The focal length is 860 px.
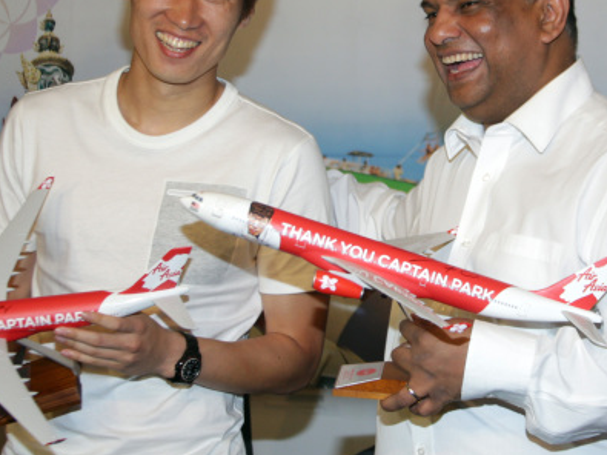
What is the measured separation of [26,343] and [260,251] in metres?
0.70

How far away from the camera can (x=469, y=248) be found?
7.91 ft

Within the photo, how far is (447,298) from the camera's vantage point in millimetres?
2285

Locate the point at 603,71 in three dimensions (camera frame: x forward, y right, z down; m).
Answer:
(4.11, 1.44, -0.75)

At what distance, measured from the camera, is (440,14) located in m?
2.49

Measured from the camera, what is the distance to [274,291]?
96.5 inches

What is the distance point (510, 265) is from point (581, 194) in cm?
27

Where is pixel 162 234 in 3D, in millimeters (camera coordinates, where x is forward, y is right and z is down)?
(2298, -380, 18)

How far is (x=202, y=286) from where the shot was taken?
2.39m

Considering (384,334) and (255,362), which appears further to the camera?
(384,334)

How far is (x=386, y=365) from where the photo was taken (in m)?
2.42

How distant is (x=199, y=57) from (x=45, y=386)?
987 millimetres

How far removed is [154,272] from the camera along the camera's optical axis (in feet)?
7.41

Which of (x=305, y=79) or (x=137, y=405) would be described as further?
(x=305, y=79)

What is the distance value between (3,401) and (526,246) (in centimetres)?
141

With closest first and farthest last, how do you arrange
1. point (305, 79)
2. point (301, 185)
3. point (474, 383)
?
1. point (474, 383)
2. point (301, 185)
3. point (305, 79)

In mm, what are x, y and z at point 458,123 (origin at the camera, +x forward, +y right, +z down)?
(2668, 483, -324)

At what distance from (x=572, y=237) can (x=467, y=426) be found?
57 cm

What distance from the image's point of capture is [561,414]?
6.42ft

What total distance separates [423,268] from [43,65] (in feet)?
8.92

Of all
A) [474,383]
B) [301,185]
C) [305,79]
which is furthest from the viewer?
[305,79]

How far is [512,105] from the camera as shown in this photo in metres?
2.47
